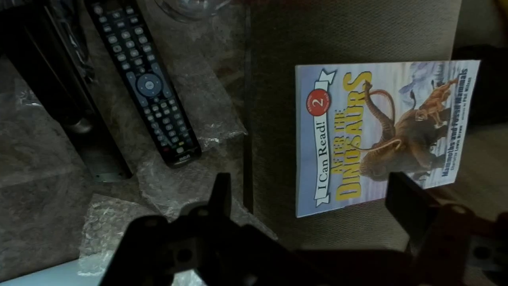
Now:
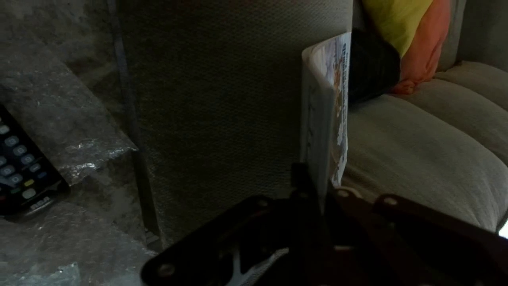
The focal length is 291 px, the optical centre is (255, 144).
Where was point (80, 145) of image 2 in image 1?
[212, 125]
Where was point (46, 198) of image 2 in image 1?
[188, 155]
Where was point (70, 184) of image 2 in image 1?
[202, 150]
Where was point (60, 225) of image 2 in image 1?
[192, 176]
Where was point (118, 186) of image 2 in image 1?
[231, 159]
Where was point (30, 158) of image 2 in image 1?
[184, 128]
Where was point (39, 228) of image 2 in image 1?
[181, 174]
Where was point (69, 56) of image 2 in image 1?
[216, 65]
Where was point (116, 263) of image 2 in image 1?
hidden
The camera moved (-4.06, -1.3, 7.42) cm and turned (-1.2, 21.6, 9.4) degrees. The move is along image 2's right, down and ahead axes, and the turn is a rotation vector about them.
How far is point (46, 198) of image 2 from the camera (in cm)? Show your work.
Same point in image 1: (188, 155)
Lens distortion: small
Corrected for the turn = (188, 155) rotated by (1.2, -21.6, -9.4) degrees = (58, 173)
Shift in y = 173 - 198 = -25 px
Pixels from centre = 173 - 144 = 29 px
Depth = (focal length * move down - pixels from centre * move ahead) / shift = (291 * (-1.3) - 29 * 7.42) / (-25) = (-378.3 - 215.18) / (-25) = -593.48 / (-25) = 23.7 cm
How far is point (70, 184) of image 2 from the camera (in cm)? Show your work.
Same point in image 1: (202, 150)
Lens distortion: small
Corrected for the turn = (202, 150) rotated by (1.2, -21.6, -9.4) degrees = (76, 164)
Shift in y = 164 - 184 = -20 px
Pixels from centre = 164 - 144 = 20 px
Depth = (focal length * move down - pixels from centre * move ahead) / shift = (291 * (-1.3) - 20 * 7.42) / (-20) = (-378.3 - 148.4) / (-20) = -526.7 / (-20) = 26.3 cm
